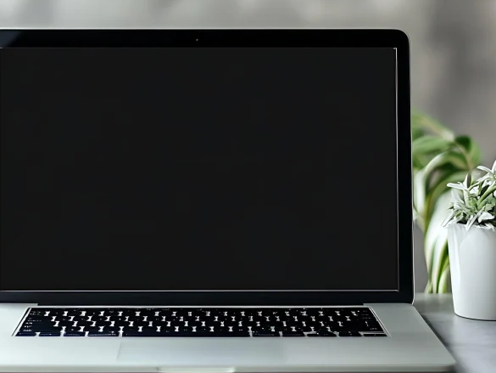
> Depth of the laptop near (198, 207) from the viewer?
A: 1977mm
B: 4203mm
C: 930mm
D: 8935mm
C
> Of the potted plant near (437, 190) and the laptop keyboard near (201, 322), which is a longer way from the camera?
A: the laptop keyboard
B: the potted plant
B
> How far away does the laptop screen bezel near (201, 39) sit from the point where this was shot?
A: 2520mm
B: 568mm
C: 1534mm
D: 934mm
D
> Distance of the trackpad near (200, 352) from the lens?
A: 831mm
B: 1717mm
A
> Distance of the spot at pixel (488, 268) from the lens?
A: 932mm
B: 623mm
A
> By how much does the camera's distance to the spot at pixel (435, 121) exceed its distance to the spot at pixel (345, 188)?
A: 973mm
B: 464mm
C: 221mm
B
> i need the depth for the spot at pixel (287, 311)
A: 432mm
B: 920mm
B
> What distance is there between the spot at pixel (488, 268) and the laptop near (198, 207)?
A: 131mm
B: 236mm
B
